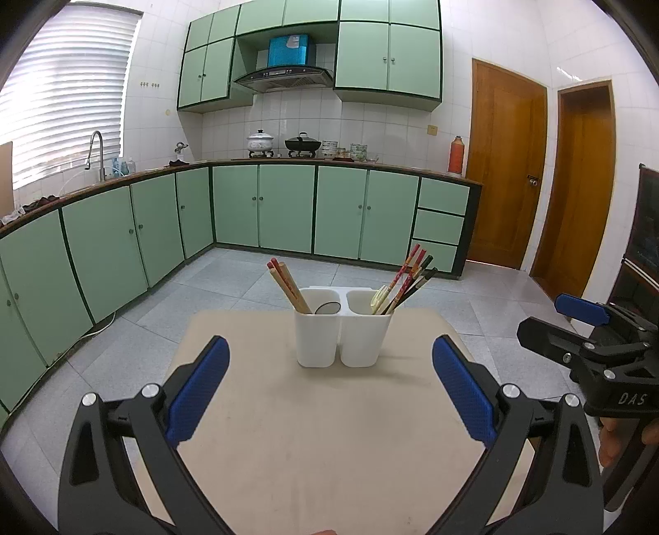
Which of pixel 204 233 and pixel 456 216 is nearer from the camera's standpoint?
pixel 456 216

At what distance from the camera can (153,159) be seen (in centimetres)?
163.4

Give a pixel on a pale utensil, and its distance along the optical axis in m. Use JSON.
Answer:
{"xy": [379, 296], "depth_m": 0.401}

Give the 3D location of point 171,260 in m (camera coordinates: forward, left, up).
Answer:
(1.536, 1.127, 0.070)

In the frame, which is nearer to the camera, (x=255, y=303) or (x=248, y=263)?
(x=255, y=303)

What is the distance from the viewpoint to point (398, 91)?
1.393 metres

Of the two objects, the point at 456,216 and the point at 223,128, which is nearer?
the point at 456,216

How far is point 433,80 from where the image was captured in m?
1.289

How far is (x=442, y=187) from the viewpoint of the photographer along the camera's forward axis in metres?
1.536

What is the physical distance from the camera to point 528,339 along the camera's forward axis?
10.4 cm

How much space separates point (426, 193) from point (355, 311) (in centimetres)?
144.7

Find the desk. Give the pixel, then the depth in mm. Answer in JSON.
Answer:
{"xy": [312, 444], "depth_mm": 271}

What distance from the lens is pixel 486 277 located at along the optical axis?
6.295 ft

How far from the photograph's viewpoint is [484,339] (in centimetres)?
119.0

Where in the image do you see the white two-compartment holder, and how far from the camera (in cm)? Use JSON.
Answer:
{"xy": [341, 329], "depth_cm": 36.7}

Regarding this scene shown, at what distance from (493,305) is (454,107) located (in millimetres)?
1673

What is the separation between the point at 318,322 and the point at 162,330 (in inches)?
45.55

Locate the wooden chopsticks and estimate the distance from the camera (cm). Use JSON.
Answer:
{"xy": [288, 285], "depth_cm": 30.1}

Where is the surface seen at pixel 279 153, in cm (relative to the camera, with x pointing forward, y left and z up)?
(216.5, 48.3, 109.7)

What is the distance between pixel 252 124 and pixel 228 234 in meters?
1.121

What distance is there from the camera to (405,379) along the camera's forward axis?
383mm
